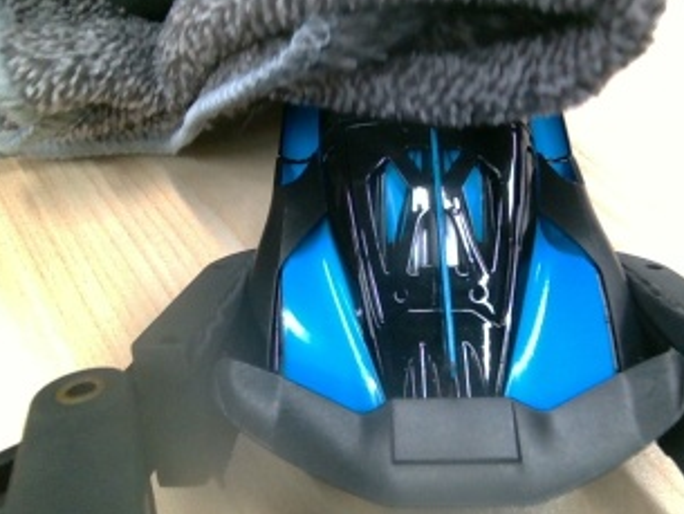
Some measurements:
[request] Which of the point at (173, 70) and the cloth at (362, 52) is at the front, depth-wise?
[reply] the cloth at (362, 52)
[request] Give an estimate of the distance between the cloth at (362, 52) and the toy car at (440, 288). I need it in centimetres.
[reply] roughly 4.0 cm
[request] Determine the additional camera distance of the point at (23, 364) over the toy car at (440, 288). I need it in centimetres.
[reply] roughly 4.0 cm
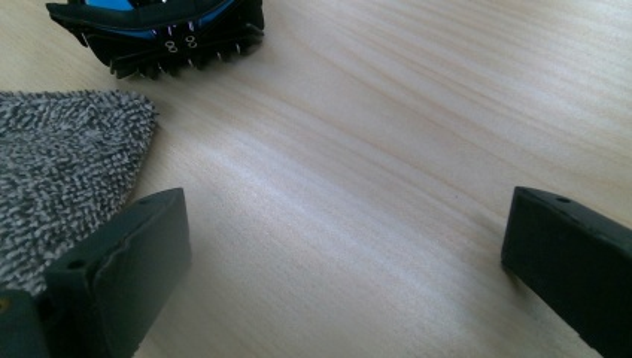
[request] Which of the point at (470, 239) and the point at (45, 36) is at the front, depth-wise?
[reply] the point at (470, 239)
[request] Give an estimate of the distance between the grey cloth at (64, 166) and the point at (352, 78). I need it in centimetres.
[reply] roughly 10.4 cm
[request] Determine the additional camera distance of the point at (352, 78) over the grey cloth at (64, 166). I need it in centimetres.
[reply] roughly 2.5 cm
